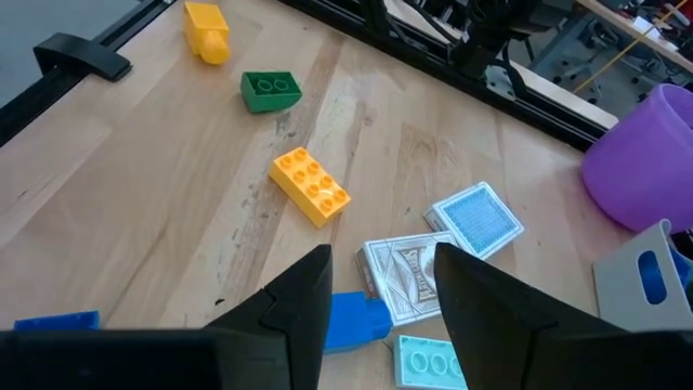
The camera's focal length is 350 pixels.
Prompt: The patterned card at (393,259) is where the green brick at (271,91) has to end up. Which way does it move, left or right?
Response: right

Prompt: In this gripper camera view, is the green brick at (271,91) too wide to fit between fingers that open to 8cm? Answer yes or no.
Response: no

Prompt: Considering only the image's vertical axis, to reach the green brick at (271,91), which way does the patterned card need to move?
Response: up

